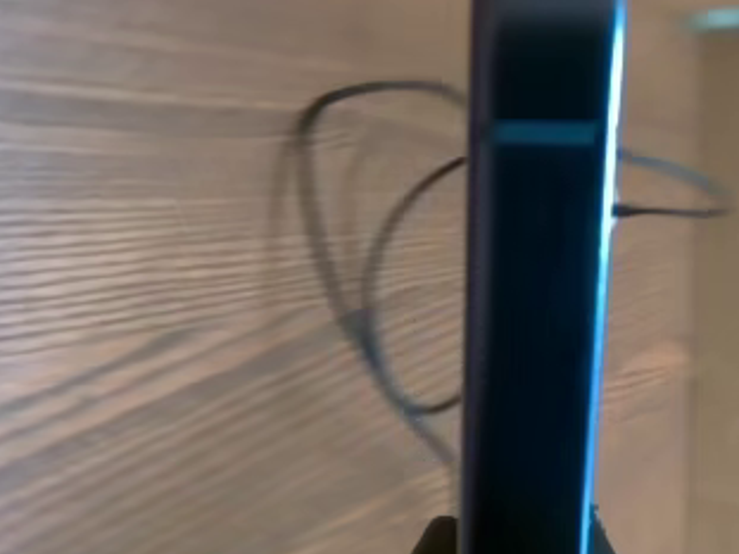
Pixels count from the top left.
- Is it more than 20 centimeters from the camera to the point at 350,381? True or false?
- True
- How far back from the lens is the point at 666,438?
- 87.6 centimeters
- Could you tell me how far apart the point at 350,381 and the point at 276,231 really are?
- 9.9 centimeters
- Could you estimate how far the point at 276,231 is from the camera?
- 38.2 centimeters
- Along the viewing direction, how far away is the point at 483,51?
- 5.1 centimeters
